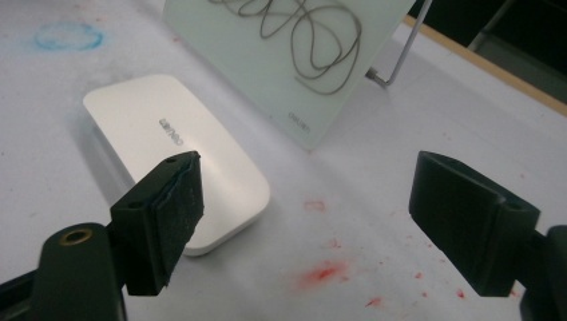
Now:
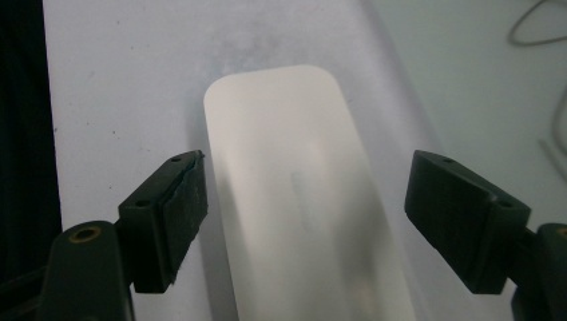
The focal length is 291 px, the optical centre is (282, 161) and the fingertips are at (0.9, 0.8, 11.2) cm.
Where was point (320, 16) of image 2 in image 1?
[157, 57]
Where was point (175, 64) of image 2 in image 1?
[49, 101]
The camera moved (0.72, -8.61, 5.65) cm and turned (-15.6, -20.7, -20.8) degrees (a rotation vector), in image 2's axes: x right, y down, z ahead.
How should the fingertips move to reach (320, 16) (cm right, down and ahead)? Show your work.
Same point in image 1: (157, 57)
Lens distortion: small
With the camera's turn undone = (157, 57) rotated by (15.6, 20.7, 20.8) degrees = (320, -57)
Shift in y = -57 - 16 = -73 px
Pixels from centre = -57 - 161 = -218 px
Depth = (focal length * move down - pixels from centre * move ahead) / shift = (291 * (-8.61) - (-218) * 5.65) / (-73) = (-2505.51 - (-1231.7)) / (-73) = -1273.81 / (-73) = 17.4 cm
Right of the camera = (x - centre x) * depth / focal length = (320 - 282) * 17.4 / 291 = 2.3 cm
Down from the camera = (y - centre y) * depth / focal length = (16 - 161) * 17.4 / 291 = -8.7 cm
Offset = (right, down, depth) - fingertips = (2.3, -8.7, 17.4) - (0.9, 0.8, 11.2) = (1.4, -9.5, 6.2) cm
Between the fingers? no
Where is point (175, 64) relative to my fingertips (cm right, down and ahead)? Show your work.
Same point in image 1: (49, 101)
Lens distortion: small
With the camera's turn undone = (49, 101) rotated by (15.6, 20.7, 20.8) degrees = (214, -27)
Shift in y = -27 - 64 = -91 px
Pixels from centre = -27 - 161 = -188 px
Depth = (focal length * move down - pixels from centre * move ahead) / shift = (291 * (-8.61) - (-188) * 5.65) / (-91) = (-2505.51 - (-1062.2)) / (-91) = -1443.31 / (-91) = 15.9 cm
Right of the camera = (x - centre x) * depth / focal length = (175 - 282) * 15.9 / 291 = -5.8 cm
Down from the camera = (y - centre y) * depth / focal length = (64 - 161) * 15.9 / 291 = -5.3 cm
Offset = (right, down, depth) - fingertips = (-5.8, -5.3, 15.9) - (0.9, 0.8, 11.2) = (-6.7, -6.1, 4.7) cm
Between the fingers? no
